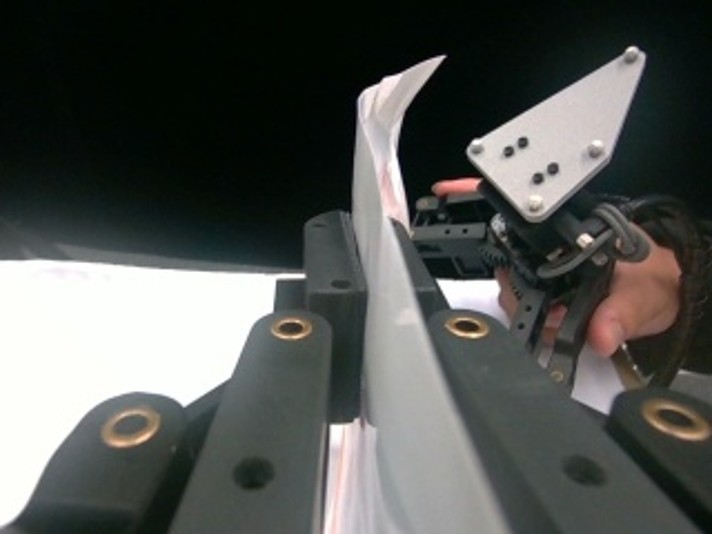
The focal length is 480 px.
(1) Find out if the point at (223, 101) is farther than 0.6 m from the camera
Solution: yes
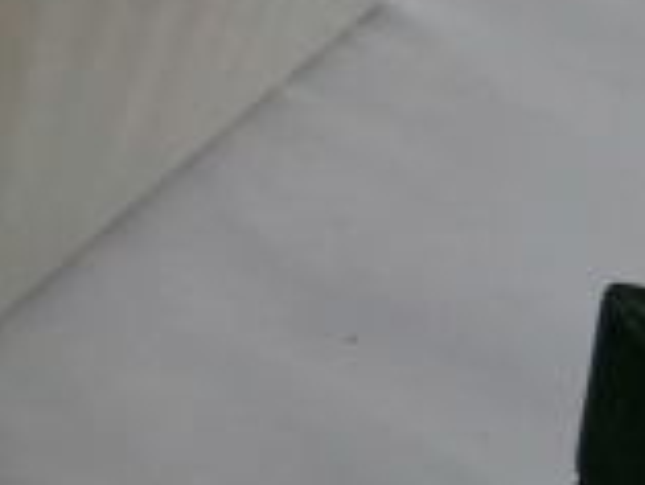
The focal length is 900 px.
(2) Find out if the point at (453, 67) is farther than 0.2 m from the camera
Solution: yes
